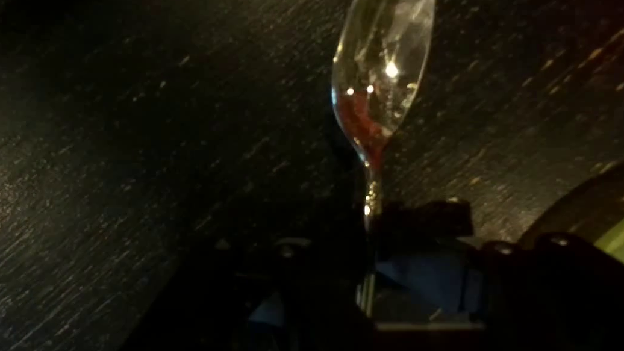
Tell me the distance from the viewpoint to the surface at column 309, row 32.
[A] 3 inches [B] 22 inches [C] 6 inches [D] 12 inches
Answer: [C] 6 inches
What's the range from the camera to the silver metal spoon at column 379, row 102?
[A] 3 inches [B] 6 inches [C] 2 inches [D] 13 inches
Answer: [B] 6 inches
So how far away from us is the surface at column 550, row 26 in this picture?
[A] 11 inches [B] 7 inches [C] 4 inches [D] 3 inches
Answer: [B] 7 inches
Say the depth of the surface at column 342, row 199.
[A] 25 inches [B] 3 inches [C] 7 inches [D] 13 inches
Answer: [C] 7 inches
